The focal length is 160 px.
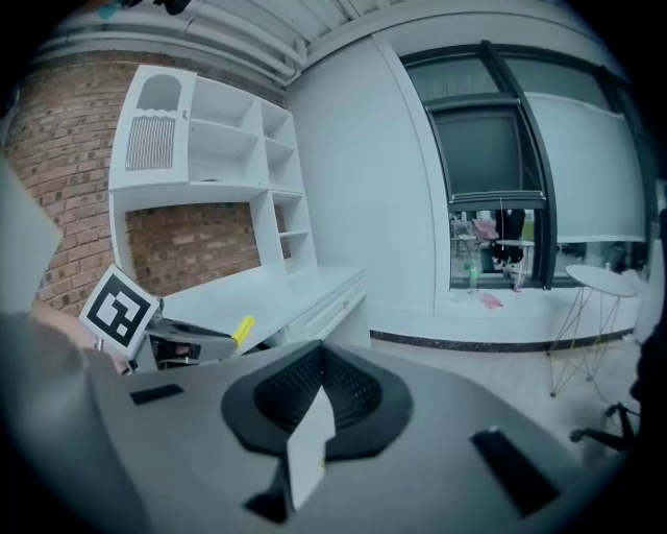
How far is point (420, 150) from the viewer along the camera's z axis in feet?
2.554

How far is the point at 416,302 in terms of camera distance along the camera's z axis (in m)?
1.044

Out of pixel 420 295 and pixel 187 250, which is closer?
pixel 187 250

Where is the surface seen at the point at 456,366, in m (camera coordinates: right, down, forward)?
(0.872, 0.680, 0.783)

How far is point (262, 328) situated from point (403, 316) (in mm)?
1068

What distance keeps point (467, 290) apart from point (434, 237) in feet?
1.775

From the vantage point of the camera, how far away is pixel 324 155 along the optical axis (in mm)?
1105

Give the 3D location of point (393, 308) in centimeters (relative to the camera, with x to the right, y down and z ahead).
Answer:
(50.0, 32.3, 113.9)

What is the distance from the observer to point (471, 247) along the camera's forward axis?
3.190 feet

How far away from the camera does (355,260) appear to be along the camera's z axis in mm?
1214

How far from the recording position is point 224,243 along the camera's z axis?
84.1 cm

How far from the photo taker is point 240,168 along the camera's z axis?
809mm

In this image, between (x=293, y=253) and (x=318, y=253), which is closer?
(x=293, y=253)

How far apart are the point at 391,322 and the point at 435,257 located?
60.7 centimetres

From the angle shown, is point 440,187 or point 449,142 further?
point 449,142

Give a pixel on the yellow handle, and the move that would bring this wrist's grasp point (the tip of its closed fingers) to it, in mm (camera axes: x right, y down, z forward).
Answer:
[241,331], offset (-133, 51, 117)

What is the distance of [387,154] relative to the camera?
889mm

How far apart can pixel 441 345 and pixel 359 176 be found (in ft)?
4.581
